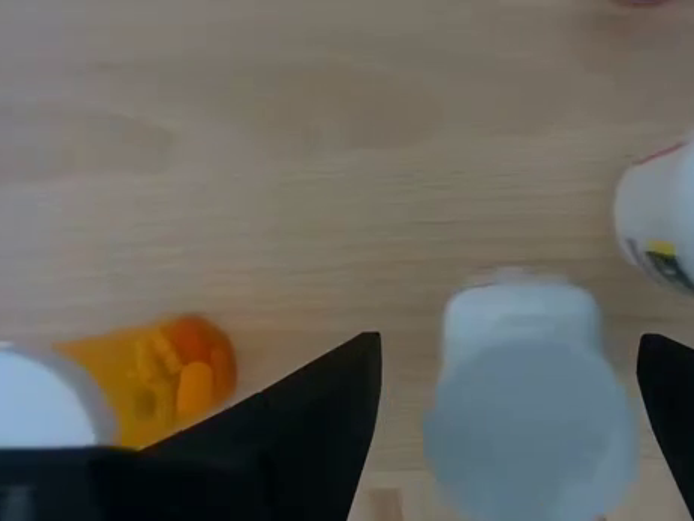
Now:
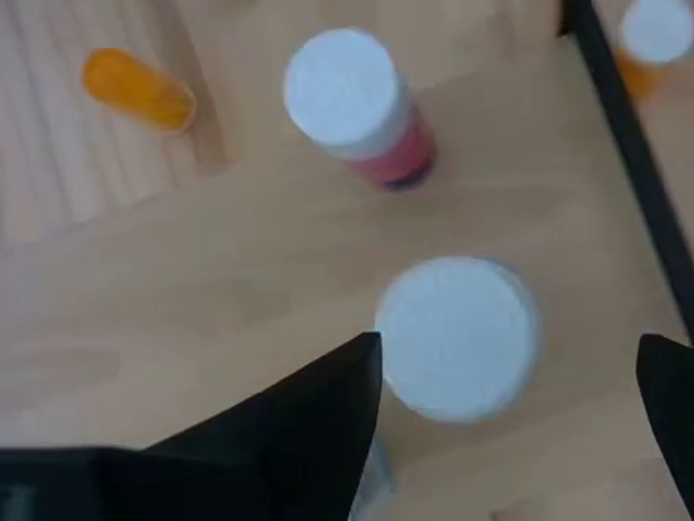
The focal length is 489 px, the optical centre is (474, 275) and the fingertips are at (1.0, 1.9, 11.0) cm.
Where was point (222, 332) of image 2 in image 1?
[316, 146]
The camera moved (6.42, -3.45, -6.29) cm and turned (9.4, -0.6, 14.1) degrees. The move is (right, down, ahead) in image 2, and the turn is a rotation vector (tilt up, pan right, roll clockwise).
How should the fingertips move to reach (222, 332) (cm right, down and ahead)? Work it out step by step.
In image 1: (316, 146)
Lens distortion: small
With the camera's turn undone = (316, 146) rotated by (-9.4, 0.6, -14.1) degrees = (309, 269)
Shift in x = 309 - 222 = 87 px
Pixels from centre = 309 - 474 = -165 px
Depth = (focal length * move right - pixels from centre * move ahead) / shift = (489 * 6.42 - (-165) * (-6.29)) / 87 = (3139.38 - 1037.85) / 87 = 2101.53 / 87 = 24.2 cm
Right of the camera = (x - centre x) * depth / focal length = (222 - 474) * 24.2 / 489 = -12.5 cm
Down from the camera = (y - centre y) * depth / focal length = (332 - 275) * 24.2 / 489 = 2.8 cm
From the fingertips = (right, down, depth) - fingertips = (-12.5, 2.8, 24.2) - (1.0, 1.9, 11.0) = (-13.5, 0.9, 13.2) cm
Between the fingers? no
